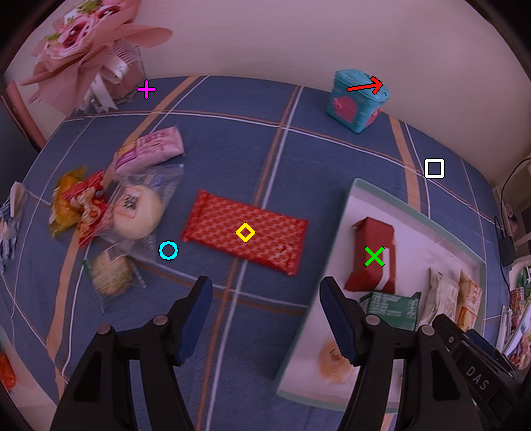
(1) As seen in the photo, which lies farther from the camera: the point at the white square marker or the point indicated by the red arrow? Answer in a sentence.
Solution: Of the point at the white square marker and the point indicated by the red arrow, the more remote from the camera is the point at the white square marker.
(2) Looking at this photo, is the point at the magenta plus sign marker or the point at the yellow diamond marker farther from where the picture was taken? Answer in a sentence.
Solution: Comparing the point at the yellow diamond marker and the point at the magenta plus sign marker, the more distant object is the point at the magenta plus sign marker.
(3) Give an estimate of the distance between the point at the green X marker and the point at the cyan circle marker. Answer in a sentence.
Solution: As the crow flies, the point at the green X marker to the point at the cyan circle marker is 0.203 m.
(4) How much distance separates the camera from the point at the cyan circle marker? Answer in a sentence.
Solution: Along the camera's viewing axis, the point at the cyan circle marker is 0.192 m out.
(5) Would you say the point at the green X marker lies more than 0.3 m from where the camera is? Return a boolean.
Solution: false
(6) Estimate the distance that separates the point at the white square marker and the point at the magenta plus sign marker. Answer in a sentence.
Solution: The 3D distance between the point at the white square marker and the point at the magenta plus sign marker comes to 0.606 m.
